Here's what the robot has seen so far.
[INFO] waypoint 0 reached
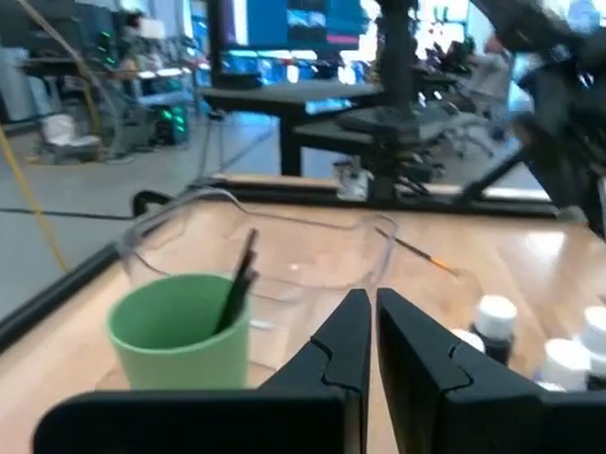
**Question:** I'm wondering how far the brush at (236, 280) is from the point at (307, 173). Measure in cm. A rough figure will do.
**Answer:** 101 centimeters.

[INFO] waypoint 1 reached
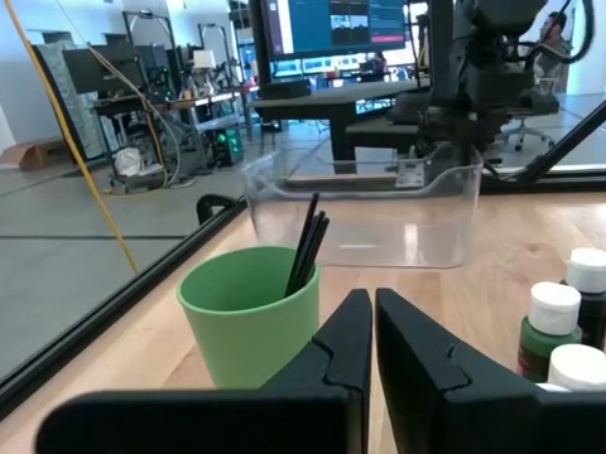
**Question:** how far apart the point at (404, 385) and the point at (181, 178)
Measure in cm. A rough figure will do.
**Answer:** 488 centimeters.

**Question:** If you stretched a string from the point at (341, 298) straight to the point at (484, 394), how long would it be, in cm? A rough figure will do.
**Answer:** 39 centimeters.

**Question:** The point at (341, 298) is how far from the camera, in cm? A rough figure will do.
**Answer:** 44 centimeters.

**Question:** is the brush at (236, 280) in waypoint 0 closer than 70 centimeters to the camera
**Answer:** Yes.

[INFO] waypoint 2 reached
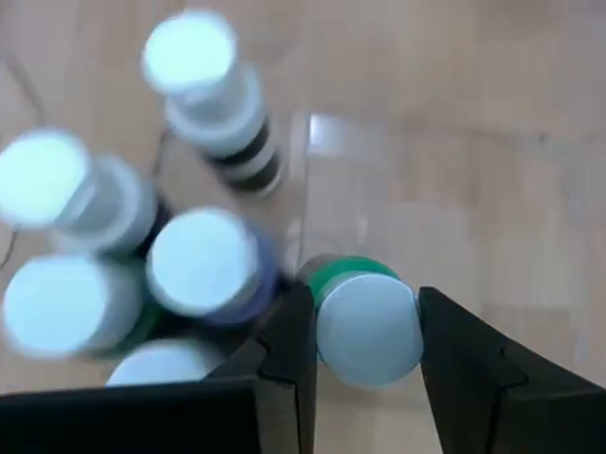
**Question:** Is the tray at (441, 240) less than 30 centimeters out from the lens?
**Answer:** Yes.

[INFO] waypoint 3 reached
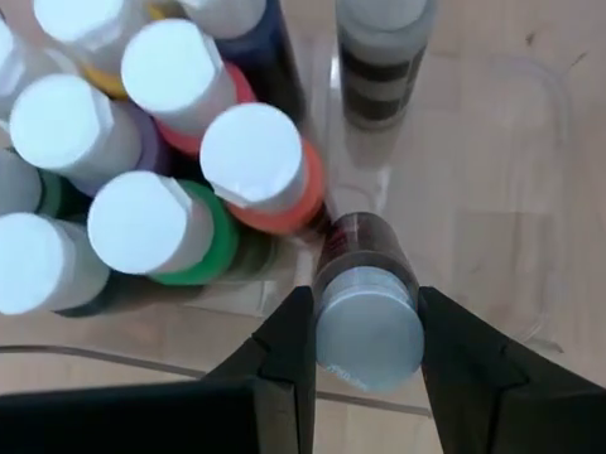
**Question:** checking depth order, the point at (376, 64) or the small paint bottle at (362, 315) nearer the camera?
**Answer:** The small paint bottle at (362, 315).

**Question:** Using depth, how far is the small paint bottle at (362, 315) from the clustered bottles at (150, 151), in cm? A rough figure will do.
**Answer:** 8 centimeters.

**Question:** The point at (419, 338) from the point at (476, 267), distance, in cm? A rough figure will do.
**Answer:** 12 centimeters.

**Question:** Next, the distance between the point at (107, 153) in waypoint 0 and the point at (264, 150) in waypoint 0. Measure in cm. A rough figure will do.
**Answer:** 164 centimeters.

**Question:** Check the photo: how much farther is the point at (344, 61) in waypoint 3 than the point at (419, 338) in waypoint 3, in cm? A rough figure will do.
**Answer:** 7 centimeters.

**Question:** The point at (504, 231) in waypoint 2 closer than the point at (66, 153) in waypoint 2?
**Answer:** No.

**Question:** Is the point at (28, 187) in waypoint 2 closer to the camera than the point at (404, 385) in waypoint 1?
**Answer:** No.

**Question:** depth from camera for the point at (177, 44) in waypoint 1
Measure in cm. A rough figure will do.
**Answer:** 496 centimeters.

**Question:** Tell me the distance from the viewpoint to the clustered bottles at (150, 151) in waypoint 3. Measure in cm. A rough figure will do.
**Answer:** 12 centimeters.

